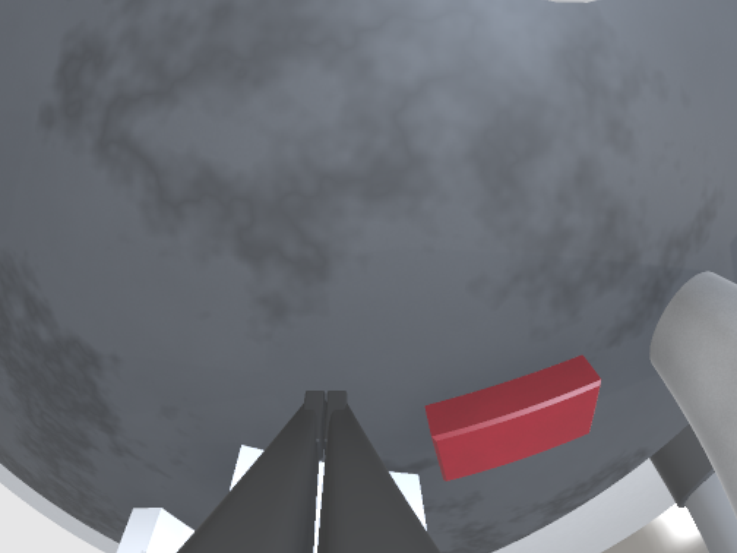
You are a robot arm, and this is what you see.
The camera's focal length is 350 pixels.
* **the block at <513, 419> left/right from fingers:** right 6 centimetres
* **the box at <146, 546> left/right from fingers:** left 11 centimetres
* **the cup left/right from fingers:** right 13 centimetres
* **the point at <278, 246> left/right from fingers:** left 1 centimetre
